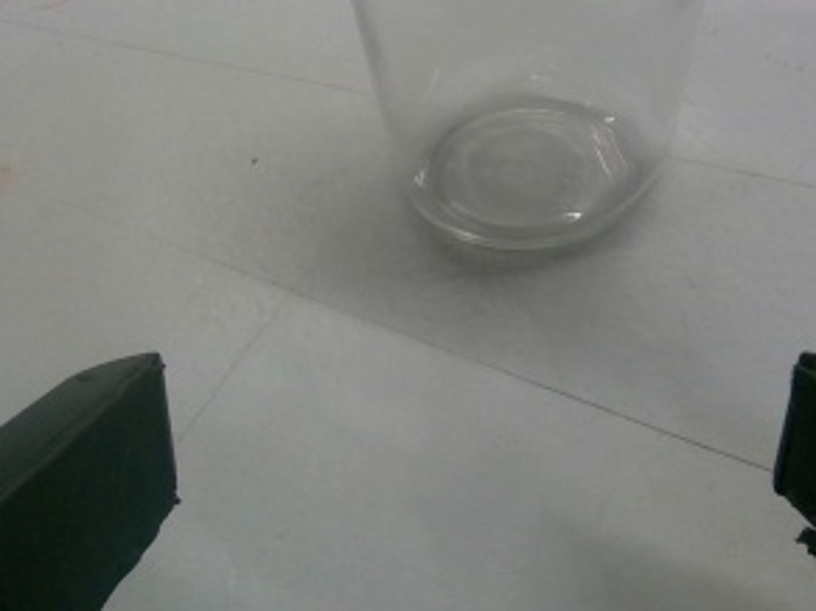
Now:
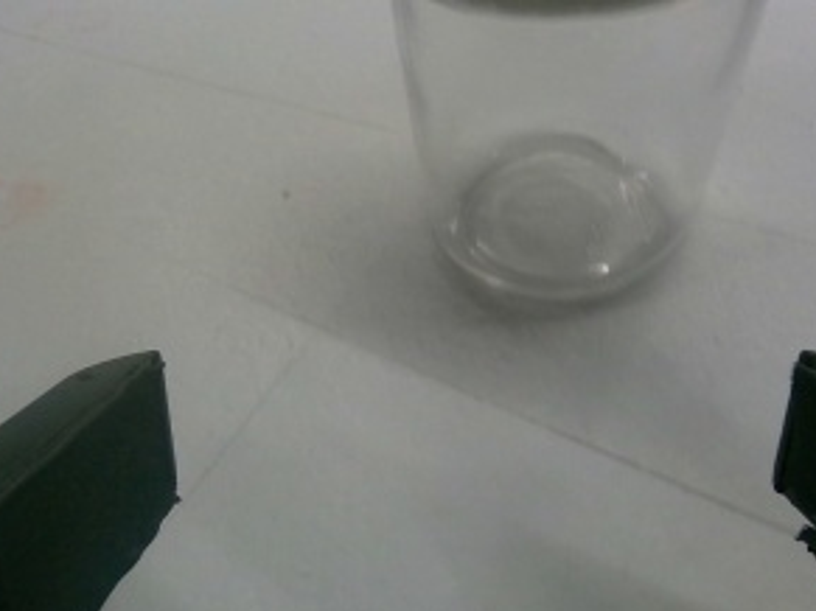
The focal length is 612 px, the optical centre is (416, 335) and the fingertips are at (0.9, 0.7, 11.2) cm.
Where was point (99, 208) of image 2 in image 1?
[66, 185]
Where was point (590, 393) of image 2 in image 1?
[564, 342]
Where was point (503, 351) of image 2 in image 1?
[475, 305]
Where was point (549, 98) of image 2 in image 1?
[510, 45]
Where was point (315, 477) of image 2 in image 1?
[291, 441]
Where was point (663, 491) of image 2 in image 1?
[639, 436]
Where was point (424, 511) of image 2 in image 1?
[403, 470]
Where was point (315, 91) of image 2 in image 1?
[280, 56]
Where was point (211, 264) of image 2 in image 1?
[181, 235]
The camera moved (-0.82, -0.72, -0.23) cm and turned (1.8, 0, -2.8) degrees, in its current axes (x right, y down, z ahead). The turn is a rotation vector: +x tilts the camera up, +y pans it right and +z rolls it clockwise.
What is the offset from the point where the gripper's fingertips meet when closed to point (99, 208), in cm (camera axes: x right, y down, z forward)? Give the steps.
Match in image 1: (66, 185)
Lens distortion: small
Corrected for the turn = (66, 185) rotated by (-1.8, 0, 2.8) degrees = (76, 188)
Parallax in x = 76 - 99 = -23 px
Pixels from centre = 76 - 416 = -340 px
Depth = (focal length · move right - pixels from centre · move ahead) / parallax = (612 · (-0.82) - (-340) · (-0.23)) / (-23) = (-501.84 - 78.2) / (-23) = -580.04 / (-23) = 25.2 cm
Right of the camera ≈ -13.2 cm
Down from the camera ≈ -5.3 cm
Offset = (right, down, depth) - fingertips = (-13.2, -5.3, 25.2) - (0.9, 0.7, 11.2) = (-14.1, -6.0, 14.0) cm
Between the fingers? no
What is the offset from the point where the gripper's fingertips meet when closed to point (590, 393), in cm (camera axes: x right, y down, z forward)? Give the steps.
Match in image 1: (564, 342)
Lens distortion: small
Corrected for the turn = (564, 342) rotated by (-1.8, 0, 2.8) degrees = (563, 368)
Parallax in x = 563 - 590 = -27 px
Pixels from centre = 563 - 416 = 147 px
Depth = (focal length · move right - pixels from centre · move ahead) / parallax = (612 · (-0.82) - 147 · (-0.23)) / (-27) = (-501.84 - (-33.81)) / (-27) = -468.03 / (-27) = 17.3 cm
Right of the camera = (x - centre x) · depth / focal length = (590 - 416) · 17.3 / 612 = 4.9 cm
Down from the camera = (y - centre y) · depth / focal length = (393 - 335) · 17.3 / 612 = 1.6 cm
Offset = (right, down, depth) - fingertips = (4.9, 1.6, 17.3) - (0.9, 0.7, 11.2) = (4.0, 0.9, 6.1) cm
Between the fingers? no
